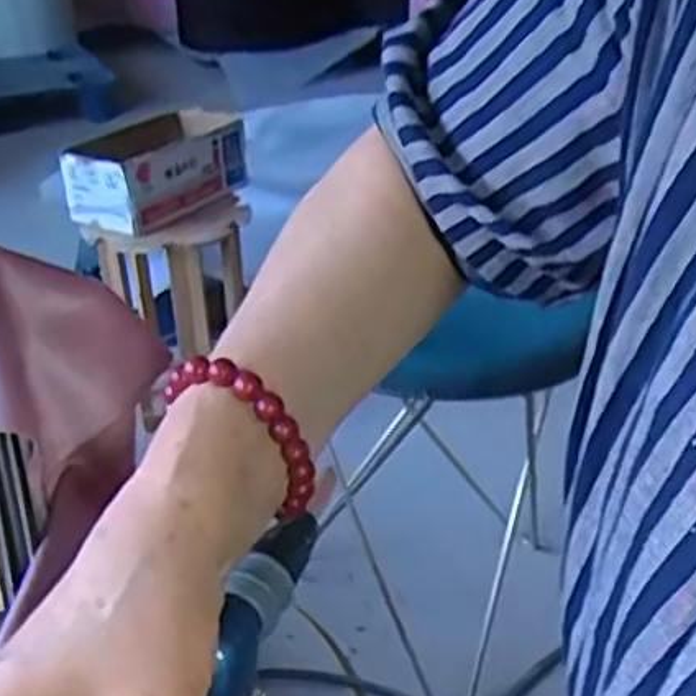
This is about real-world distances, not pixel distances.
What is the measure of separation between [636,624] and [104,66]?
8.255ft

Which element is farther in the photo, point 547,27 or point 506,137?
point 506,137

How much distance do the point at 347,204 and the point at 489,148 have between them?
0.062m

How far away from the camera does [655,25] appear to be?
0.245 meters

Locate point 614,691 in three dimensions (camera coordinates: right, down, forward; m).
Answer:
(0.061, 0.079, 0.211)

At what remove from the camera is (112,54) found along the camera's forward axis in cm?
257.8

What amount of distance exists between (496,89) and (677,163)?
0.107 m

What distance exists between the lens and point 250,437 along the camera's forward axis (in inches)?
11.90

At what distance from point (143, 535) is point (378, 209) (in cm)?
15.7

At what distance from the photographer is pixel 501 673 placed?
3.238 feet

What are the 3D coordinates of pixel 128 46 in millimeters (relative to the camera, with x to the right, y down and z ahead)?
(-620, -848, 2626)

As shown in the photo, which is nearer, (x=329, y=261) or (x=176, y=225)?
(x=329, y=261)

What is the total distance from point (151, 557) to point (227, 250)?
105.4 centimetres

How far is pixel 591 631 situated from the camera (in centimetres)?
23.6

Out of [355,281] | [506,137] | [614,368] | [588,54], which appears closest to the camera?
[614,368]

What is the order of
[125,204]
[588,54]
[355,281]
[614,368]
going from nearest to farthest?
1. [614,368]
2. [588,54]
3. [355,281]
4. [125,204]

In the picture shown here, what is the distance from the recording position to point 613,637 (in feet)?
0.719

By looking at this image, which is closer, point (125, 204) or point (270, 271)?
point (270, 271)

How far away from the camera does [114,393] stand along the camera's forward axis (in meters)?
0.394

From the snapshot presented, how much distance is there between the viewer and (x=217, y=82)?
2.689 m

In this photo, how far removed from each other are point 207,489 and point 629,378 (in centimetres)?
12.7

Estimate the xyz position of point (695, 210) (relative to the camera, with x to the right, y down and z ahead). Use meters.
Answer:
(0.078, -0.031, 0.216)

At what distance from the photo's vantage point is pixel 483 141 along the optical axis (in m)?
0.323
